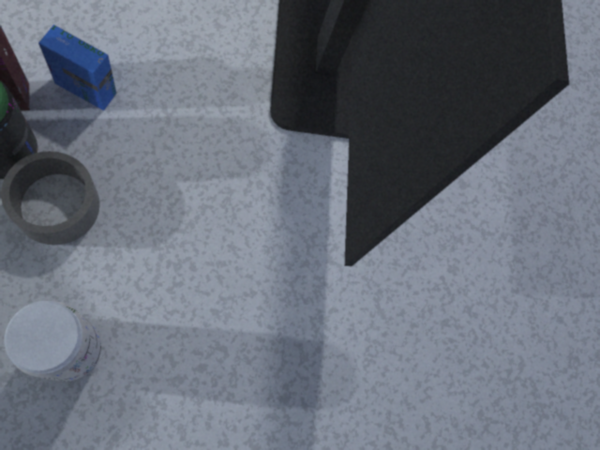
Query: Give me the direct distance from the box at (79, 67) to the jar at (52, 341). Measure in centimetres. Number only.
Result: 29.7
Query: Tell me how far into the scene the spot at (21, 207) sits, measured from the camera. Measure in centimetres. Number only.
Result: 66.1
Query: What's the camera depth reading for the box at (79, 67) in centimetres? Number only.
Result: 63.4
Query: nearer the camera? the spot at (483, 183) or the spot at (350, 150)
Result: spot at (350, 150)
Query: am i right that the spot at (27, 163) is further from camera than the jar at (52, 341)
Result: Yes
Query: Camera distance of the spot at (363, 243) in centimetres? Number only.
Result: 54.8
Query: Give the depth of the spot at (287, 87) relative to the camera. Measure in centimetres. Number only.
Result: 75.5
